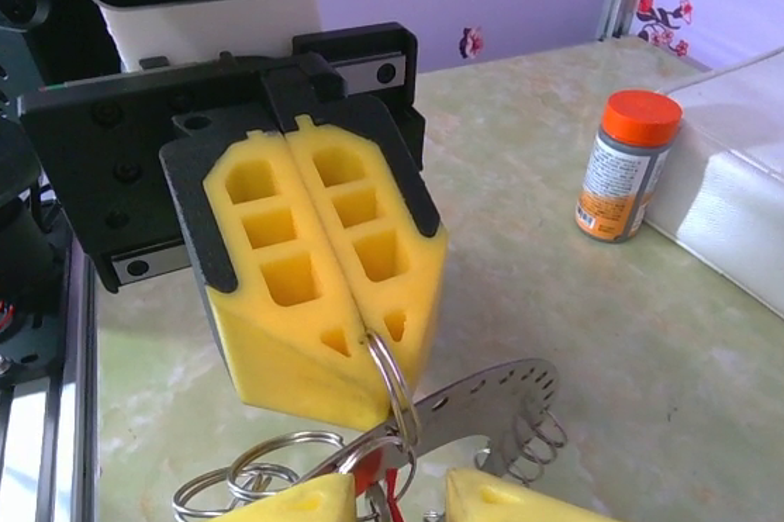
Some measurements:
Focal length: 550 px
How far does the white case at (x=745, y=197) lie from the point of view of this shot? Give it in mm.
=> 375 millimeters, roughly.
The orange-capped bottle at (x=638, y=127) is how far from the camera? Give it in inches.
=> Its depth is about 14.8 inches.
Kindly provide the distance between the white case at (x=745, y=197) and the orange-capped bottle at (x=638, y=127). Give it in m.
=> About 0.089 meters, straight-line.
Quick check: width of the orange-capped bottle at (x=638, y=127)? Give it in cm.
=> About 4.9 centimeters.
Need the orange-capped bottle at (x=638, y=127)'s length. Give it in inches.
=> I'd guess 4.6 inches.
